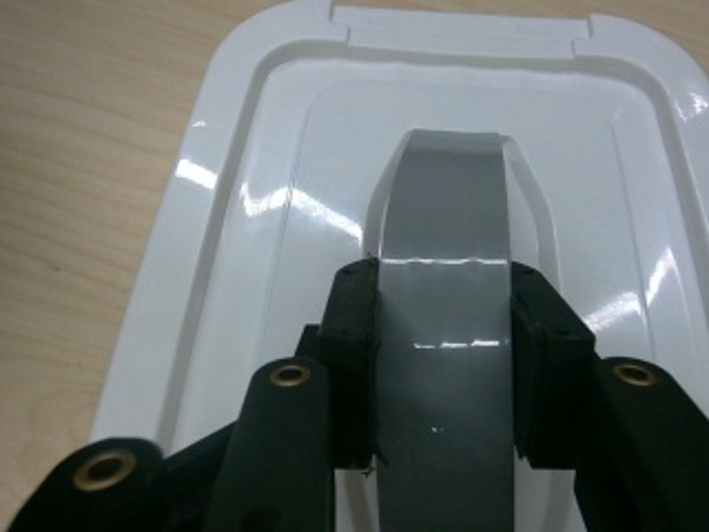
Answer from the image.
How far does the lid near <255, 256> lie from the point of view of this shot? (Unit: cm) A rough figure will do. Looks like 17cm.
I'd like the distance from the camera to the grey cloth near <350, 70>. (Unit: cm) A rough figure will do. This photo doesn't show any grey cloth.
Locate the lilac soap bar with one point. I don't see a lilac soap bar.
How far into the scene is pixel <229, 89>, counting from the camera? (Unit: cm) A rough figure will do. Close to 19cm.
